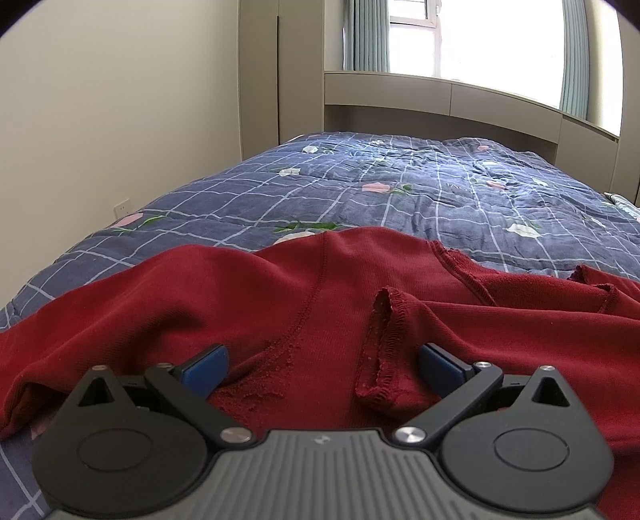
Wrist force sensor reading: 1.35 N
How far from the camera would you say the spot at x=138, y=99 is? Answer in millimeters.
901 mm

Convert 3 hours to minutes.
Three hours is 180 minutes.

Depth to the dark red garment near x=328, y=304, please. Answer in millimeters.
180 mm

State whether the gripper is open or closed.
It is open.

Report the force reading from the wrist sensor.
1.35 N

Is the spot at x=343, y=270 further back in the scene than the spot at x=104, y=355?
yep

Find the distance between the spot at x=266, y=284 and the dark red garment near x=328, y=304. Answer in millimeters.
45 mm

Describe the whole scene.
A dark red garment lies crumpled on a bed with a blue, grid-patterned cover decorated with flowers and leaves. Behind the bed are a beige built-in headboard and a bright window with blue-green curtains. The black and gray gripper is in the foreground.

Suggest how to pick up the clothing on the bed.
Pinch a raised fold and lift gently.

